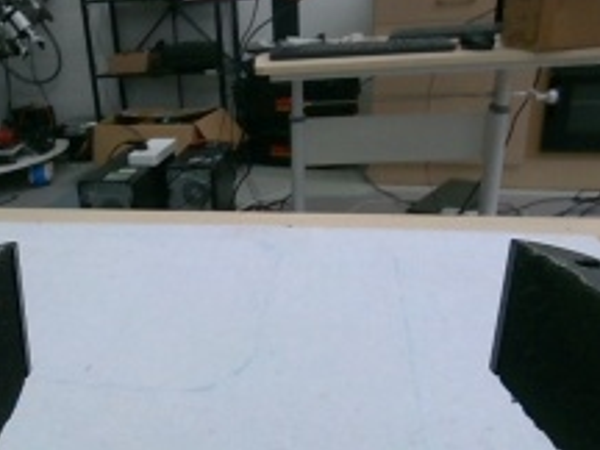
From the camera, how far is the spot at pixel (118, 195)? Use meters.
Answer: 1.617 meters
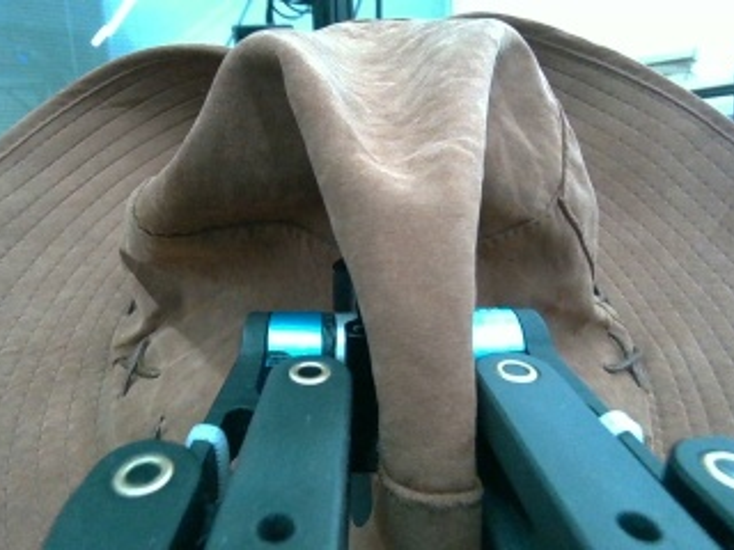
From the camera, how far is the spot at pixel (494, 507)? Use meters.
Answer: 0.070 meters
